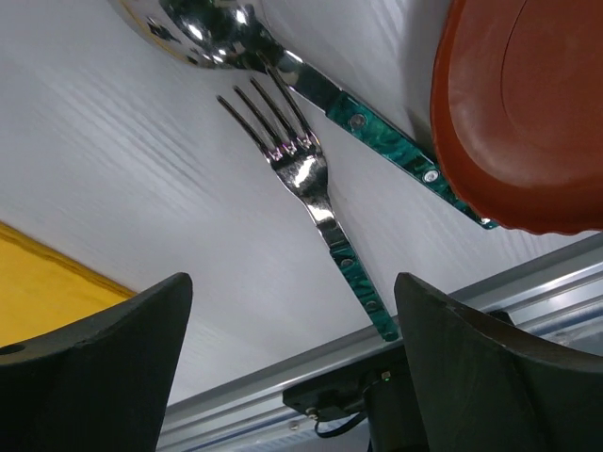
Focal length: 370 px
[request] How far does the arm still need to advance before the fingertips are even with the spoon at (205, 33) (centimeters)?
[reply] I'd say 5.0cm.
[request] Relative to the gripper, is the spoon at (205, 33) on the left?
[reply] Yes.
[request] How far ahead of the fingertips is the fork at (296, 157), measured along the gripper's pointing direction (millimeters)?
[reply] That'd be 49mm.
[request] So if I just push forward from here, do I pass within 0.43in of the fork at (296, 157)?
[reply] No.
